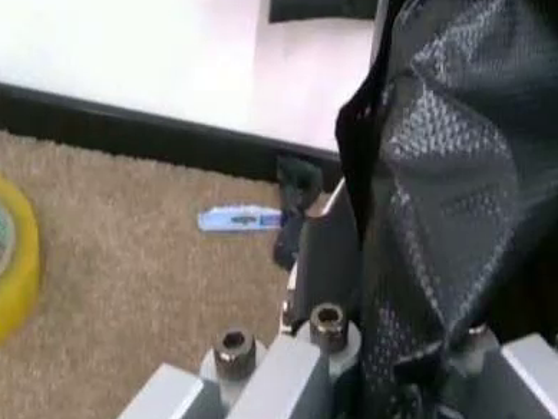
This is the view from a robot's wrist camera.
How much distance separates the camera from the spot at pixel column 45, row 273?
476 mm
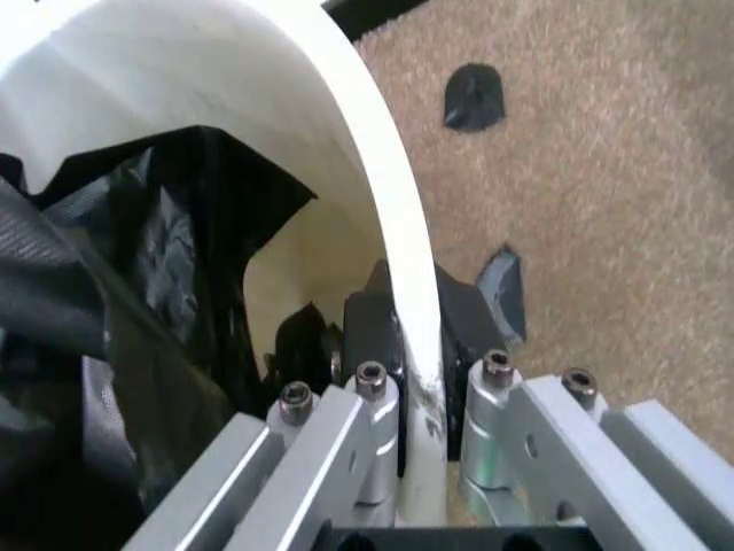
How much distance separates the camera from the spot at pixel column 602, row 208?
341 mm
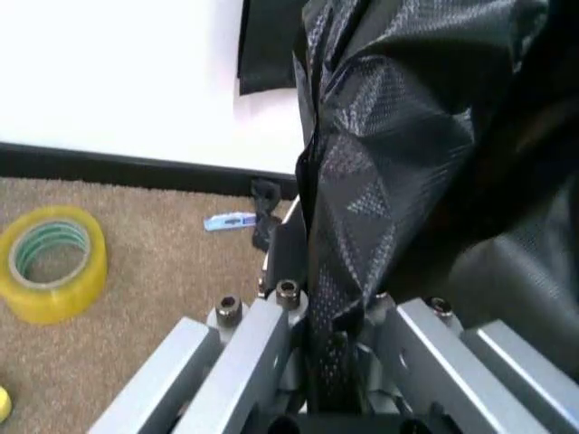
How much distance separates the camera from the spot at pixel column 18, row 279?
364 mm
